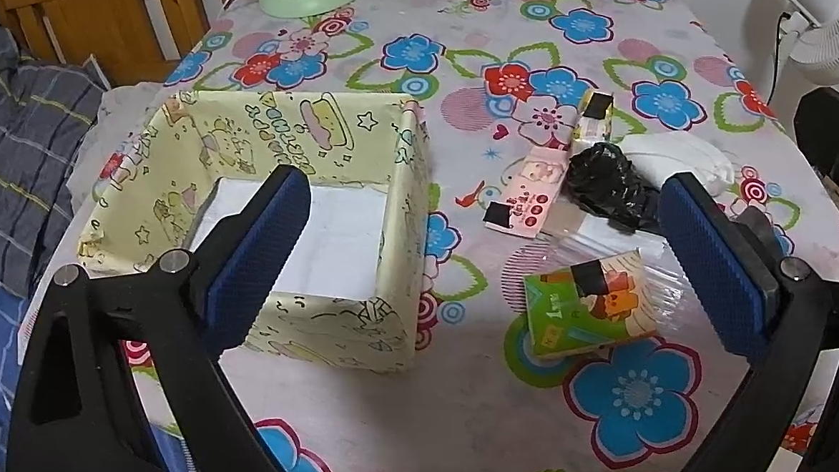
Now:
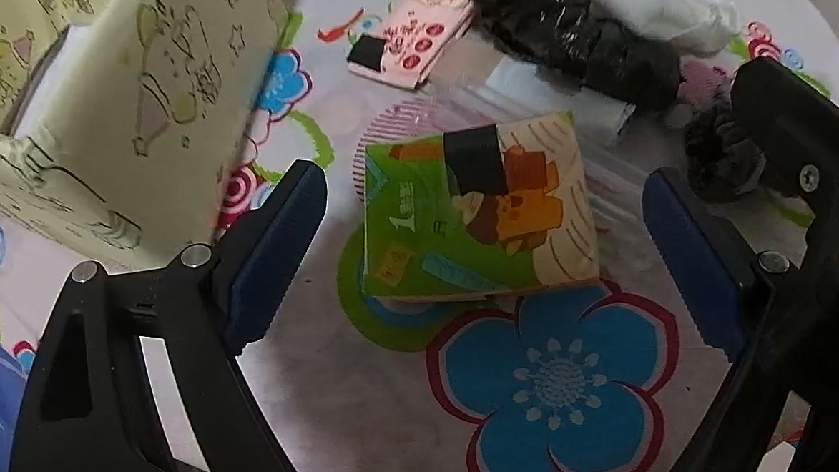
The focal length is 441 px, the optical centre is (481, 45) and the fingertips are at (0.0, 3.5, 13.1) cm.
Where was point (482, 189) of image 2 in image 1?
[596, 292]
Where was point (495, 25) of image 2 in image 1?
[581, 196]
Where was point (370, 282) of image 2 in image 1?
[536, 348]
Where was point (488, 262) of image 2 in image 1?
[603, 328]
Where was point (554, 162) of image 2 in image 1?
[632, 276]
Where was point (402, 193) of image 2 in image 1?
[552, 299]
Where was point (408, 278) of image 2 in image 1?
[560, 342]
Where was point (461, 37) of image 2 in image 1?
[556, 201]
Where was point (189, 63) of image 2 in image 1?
[415, 237]
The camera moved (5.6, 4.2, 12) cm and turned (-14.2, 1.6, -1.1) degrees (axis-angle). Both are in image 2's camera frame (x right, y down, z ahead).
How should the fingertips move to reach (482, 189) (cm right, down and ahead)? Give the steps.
Same point in image 1: (596, 292)
Lens distortion: too large to triangulate
Estimated depth ≈ 12.5 cm
Right of the camera = (x − centre x) × depth ÷ focal length = (482 − 481) × 12.5 ÷ 441 = 0.0 cm
Down from the camera = (y − centre y) × depth ÷ focal length = (189 − 45) × 12.5 ÷ 441 = 4.1 cm
From the fingertips = (right, down, depth) − fingertips = (0.0, 4.1, 12.5) − (0.0, 3.5, 13.1) = (0.0, 0.6, -0.6) cm
Would closing now pinch that exact spot? yes
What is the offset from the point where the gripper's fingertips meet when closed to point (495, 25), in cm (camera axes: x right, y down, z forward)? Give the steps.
Same point in image 1: (581, 196)
Lens distortion: too large to triangulate
Estimated depth ≈ 19.8 cm
Right of the camera = (x − centre x) × depth ÷ focal length = (495 − 481) × 19.8 ÷ 441 = 0.6 cm
Down from the camera = (y − centre y) × depth ÷ focal length = (25 − 45) × 19.8 ÷ 441 = -0.9 cm
From the fingertips = (right, down, depth) − fingertips = (0.6, -0.9, 19.8) − (0.0, 3.5, 13.1) = (0.6, -4.4, 6.7) cm
Would closing now pinch that exact spot? no
